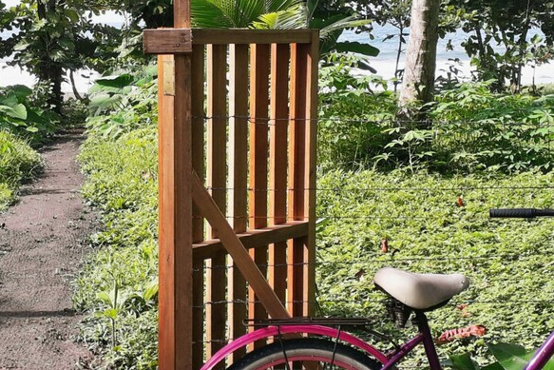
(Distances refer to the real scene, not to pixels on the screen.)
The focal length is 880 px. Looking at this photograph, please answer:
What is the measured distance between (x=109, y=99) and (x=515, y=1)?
7898 millimetres

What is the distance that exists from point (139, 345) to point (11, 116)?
9382mm

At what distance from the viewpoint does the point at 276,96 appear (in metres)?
3.27

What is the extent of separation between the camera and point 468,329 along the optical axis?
4501 millimetres

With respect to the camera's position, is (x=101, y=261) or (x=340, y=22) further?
(x=340, y=22)

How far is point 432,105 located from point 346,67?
1435mm

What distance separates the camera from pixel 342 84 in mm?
9359

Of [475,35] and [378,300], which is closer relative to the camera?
[378,300]

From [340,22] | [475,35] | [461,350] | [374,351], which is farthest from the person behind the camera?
[475,35]

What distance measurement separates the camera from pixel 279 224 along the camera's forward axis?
339 centimetres

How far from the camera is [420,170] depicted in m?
8.18

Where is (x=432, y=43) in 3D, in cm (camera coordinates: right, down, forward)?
(161, -146, 905)

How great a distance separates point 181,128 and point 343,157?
580 centimetres

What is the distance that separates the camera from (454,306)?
4949 mm

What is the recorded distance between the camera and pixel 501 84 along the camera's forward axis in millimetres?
15969

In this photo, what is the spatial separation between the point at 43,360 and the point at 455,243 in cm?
290

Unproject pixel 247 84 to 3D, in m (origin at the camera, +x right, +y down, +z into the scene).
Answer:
(-0.11, -0.37, 3.20)

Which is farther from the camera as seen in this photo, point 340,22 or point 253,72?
point 340,22

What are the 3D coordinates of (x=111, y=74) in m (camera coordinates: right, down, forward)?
(-3.04, -2.03, 16.00)

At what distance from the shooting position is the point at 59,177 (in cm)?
979

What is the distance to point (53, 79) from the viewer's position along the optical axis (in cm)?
1633

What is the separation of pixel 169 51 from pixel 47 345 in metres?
2.44

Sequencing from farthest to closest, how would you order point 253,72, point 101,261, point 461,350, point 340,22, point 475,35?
1. point 475,35
2. point 340,22
3. point 101,261
4. point 461,350
5. point 253,72
